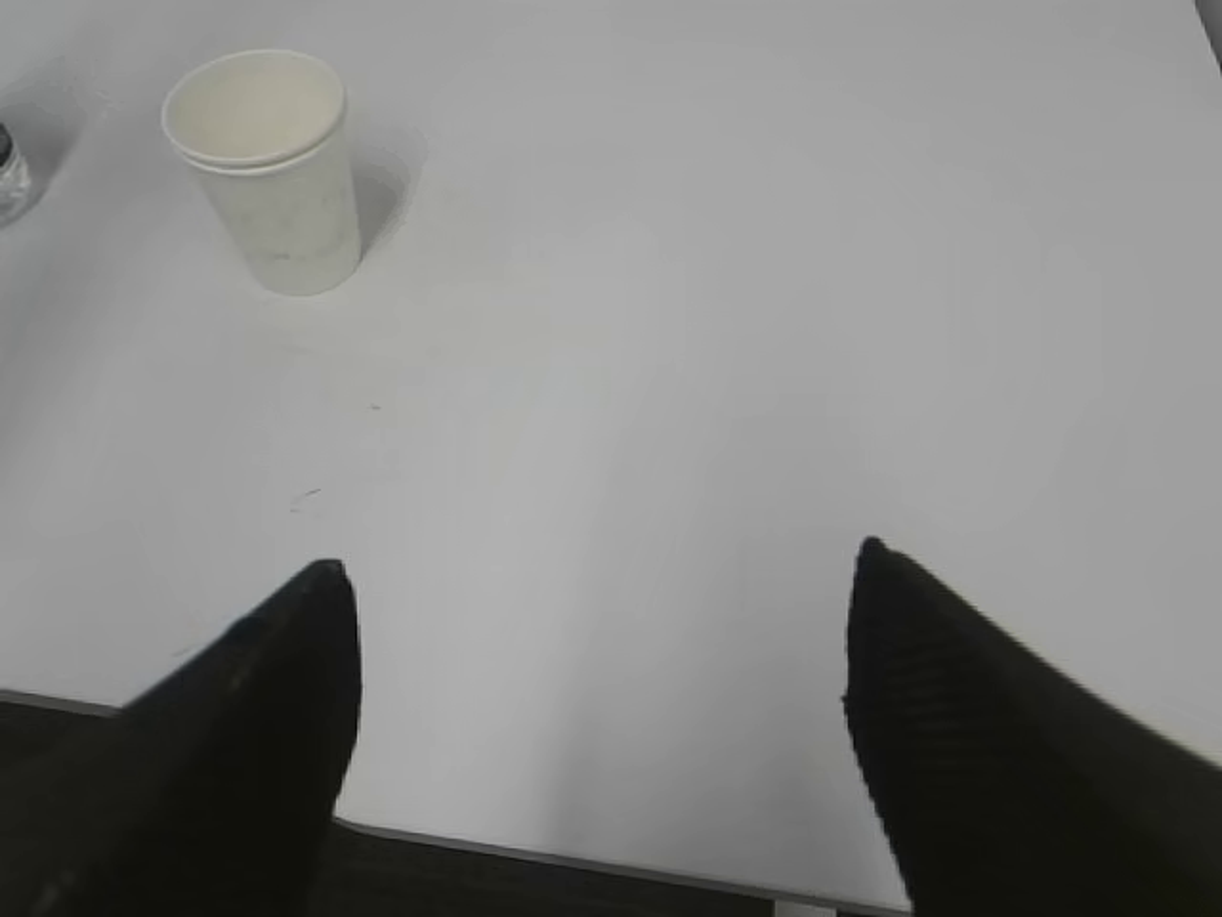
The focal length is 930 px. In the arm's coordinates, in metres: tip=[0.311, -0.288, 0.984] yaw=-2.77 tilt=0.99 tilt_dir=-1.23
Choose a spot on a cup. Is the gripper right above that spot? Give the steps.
Cup: pixel (270, 170)
Going straight down, the gripper lands at: (563, 862)
Gap right in the picture: about -0.120 m
Gap up in the picture: about 0.244 m
Picture right, in the arm's axes = (cos(yaw), sin(yaw)) = (cos(-2.77), sin(-2.77)) = (-0.932, -0.363)
Picture up, in the arm's axes = (-sin(yaw), cos(yaw)) = (0.363, -0.932)
Move = gap right * picture right + gap up * picture up = -0.120 * (-0.932, -0.363) + 0.244 * (0.363, -0.932) = (0.200, -0.184) m
Target = tip + move = (0.311, -0.288) + (0.200, -0.184) = (0.511, -0.472) m
Length of the move = sqrt(0.200^2 + (-0.184)^2) = 0.272 m
Lined up (within 0.02 m)? 0.272 >= 0.02, so no
